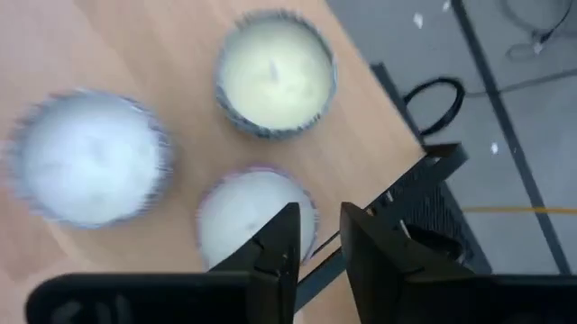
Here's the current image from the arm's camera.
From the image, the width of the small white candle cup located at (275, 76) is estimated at two inches.
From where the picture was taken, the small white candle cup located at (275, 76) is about five inches away.
